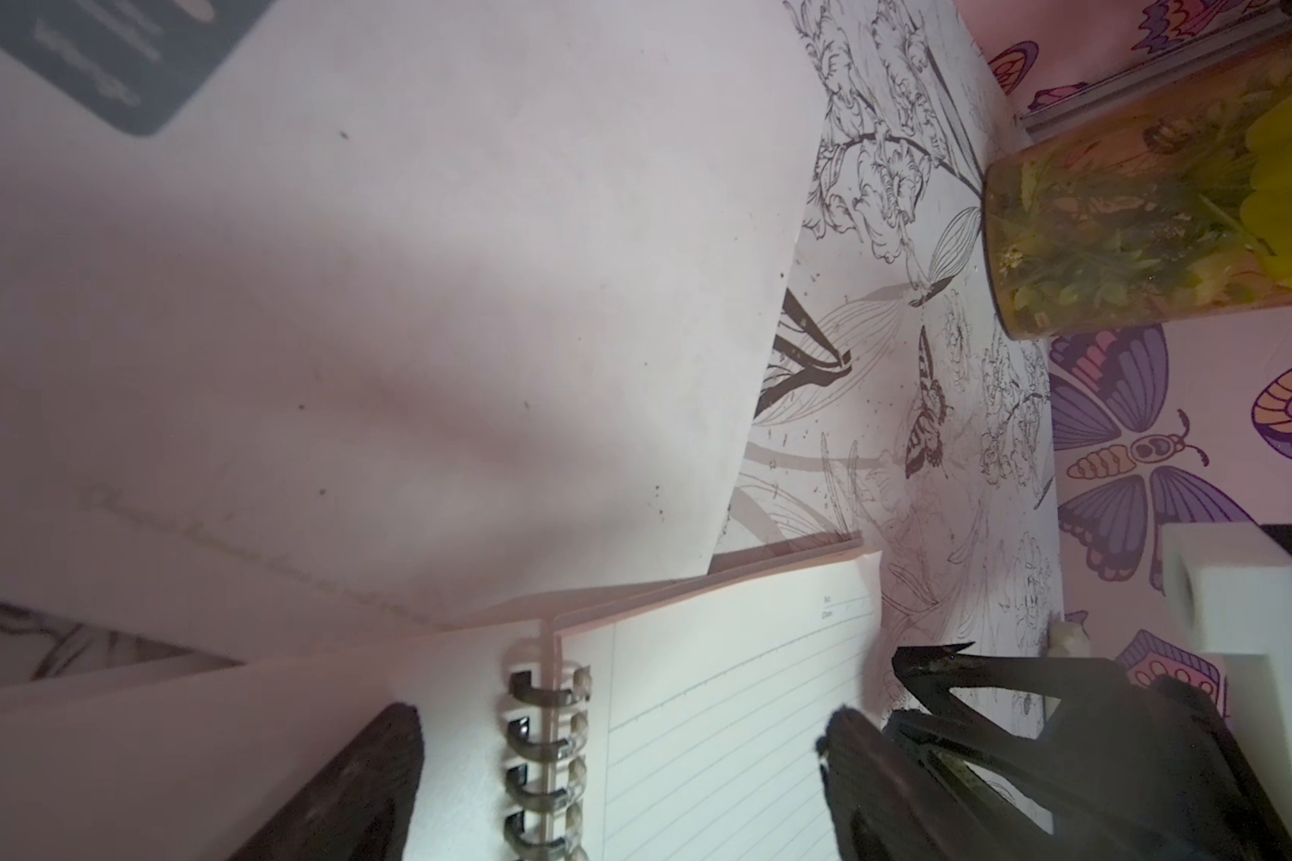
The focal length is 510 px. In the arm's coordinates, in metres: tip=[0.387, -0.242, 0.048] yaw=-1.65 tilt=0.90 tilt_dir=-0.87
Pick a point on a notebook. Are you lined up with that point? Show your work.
Notebook: pixel (100, 796)
Where the gripper would land if lowered straight down: (562, 705)
Error right in the image ≈ -0.070 m
Error up in the image ≈ 0.003 m
Image right, in the arm's axes = (cos(yaw), sin(yaw)) = (cos(-1.65), sin(-1.65)) = (-0.079, -0.997)
Image up, in the arm's axes = (-sin(yaw), cos(yaw)) = (0.997, -0.079)
Move = error right × image right + error up × image up = -0.070 × (-0.079, -0.997) + 0.003 × (0.997, -0.079) = (0.009, 0.070) m
New position = tip + move = (0.387, -0.242) + (0.009, 0.070) = (0.396, -0.172) m
Distance to move = √(0.009² + 0.070²) = 0.071 m
Lined up (within 0.02 m)? 0.071 ≥ 0.02, so no
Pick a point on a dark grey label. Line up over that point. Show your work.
Dark grey label: pixel (131, 55)
Where the gripper would land if lowered straight down: (562, 705)
Error right in the image ≈ -0.075 m
Error up in the image ≈ 0.101 m
Image right, in the arm's axes = (cos(yaw), sin(yaw)) = (cos(-1.65), sin(-1.65)) = (-0.079, -0.997)
Image up, in the arm's axes = (-sin(yaw), cos(yaw)) = (0.997, -0.079)
Move = error right × image right + error up × image up = -0.075 × (-0.079, -0.997) + 0.101 × (0.997, -0.079) = (0.107, 0.067) m
New position = tip + move = (0.387, -0.242) + (0.107, 0.067) = (0.494, -0.175) m
Distance to move = √(0.107² + 0.067²) = 0.126 m
Lined up already (within 0.02 m)? 0.126 ≥ 0.02, so no
